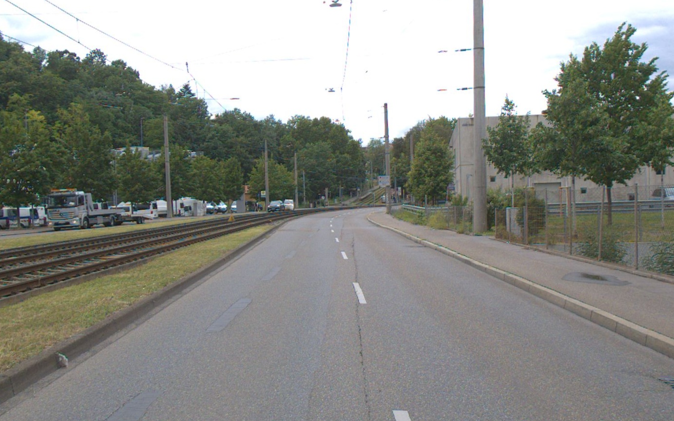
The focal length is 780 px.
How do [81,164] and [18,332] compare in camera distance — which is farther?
[81,164]

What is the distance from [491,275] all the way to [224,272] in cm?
562

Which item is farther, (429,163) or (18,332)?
(429,163)

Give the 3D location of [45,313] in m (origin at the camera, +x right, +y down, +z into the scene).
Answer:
(-3.78, 1.28, 10.09)

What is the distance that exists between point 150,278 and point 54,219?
139 feet

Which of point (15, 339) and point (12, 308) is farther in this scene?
point (12, 308)

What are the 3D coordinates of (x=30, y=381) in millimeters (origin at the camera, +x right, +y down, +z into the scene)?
(-2520, 1343, 6402)

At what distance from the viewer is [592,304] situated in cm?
1092

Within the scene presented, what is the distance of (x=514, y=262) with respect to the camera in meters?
18.0

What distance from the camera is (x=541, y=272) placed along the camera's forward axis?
1570cm

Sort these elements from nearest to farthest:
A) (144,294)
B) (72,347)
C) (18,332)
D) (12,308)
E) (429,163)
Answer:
1. (72,347)
2. (18,332)
3. (12,308)
4. (144,294)
5. (429,163)

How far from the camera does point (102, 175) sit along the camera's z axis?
2663 inches

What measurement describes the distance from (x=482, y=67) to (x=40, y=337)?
28.7 meters

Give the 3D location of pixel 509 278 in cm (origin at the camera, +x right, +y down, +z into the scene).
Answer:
(342, 129, 1563)

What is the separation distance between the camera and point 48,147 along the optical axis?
58716mm

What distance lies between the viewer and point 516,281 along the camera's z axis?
15.0m

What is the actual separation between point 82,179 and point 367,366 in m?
64.2

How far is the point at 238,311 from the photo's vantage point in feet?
35.9

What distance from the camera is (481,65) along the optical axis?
34385mm

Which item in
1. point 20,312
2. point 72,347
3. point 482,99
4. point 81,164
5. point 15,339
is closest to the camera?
point 72,347

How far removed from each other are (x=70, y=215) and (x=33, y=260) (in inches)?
1308

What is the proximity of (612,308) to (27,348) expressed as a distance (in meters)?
7.35

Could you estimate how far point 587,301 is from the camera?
11.4 metres
